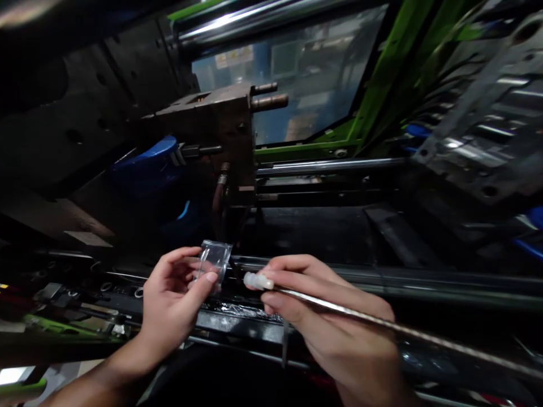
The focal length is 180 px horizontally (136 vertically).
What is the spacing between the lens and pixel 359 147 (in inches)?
46.53

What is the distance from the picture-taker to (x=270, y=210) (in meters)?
1.11

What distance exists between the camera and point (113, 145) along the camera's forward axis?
0.633ft

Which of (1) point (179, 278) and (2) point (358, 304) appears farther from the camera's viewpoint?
(1) point (179, 278)

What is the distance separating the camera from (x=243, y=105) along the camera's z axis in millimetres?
293

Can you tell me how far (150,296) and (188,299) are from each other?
0.146ft

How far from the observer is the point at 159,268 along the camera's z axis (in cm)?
18.0

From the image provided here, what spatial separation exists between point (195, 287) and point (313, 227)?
0.98 meters

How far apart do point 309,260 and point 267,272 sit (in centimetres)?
5.5

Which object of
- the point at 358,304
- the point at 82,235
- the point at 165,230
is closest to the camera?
the point at 358,304

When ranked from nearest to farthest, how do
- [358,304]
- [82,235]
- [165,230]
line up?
[358,304] → [82,235] → [165,230]

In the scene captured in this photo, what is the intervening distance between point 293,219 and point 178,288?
95.1 cm

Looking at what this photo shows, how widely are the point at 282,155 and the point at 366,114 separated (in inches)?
16.22

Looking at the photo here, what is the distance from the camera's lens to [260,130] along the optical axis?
90.20 inches

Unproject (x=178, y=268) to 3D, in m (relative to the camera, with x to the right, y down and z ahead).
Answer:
(-0.112, 0.111, 0.203)

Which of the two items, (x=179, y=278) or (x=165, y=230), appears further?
(x=165, y=230)

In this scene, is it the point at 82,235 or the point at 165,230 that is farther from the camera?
the point at 165,230

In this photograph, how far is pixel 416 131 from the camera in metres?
0.73

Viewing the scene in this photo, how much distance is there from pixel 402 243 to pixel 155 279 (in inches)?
39.01

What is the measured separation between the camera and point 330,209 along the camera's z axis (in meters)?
1.13

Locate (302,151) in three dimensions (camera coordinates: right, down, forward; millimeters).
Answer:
(161, -407, 1209)

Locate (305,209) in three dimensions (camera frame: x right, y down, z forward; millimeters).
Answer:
(165, 40, 1129)

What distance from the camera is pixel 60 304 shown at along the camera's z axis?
0.36m
